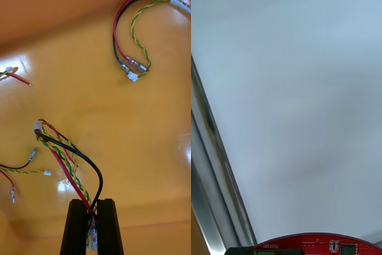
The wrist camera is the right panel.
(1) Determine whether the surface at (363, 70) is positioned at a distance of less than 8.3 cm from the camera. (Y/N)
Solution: N
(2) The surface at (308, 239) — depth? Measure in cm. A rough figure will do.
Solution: Approximately 11 cm
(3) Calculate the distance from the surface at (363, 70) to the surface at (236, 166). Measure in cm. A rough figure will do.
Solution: Approximately 11 cm
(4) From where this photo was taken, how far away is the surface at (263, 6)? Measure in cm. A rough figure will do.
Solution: Approximately 16 cm
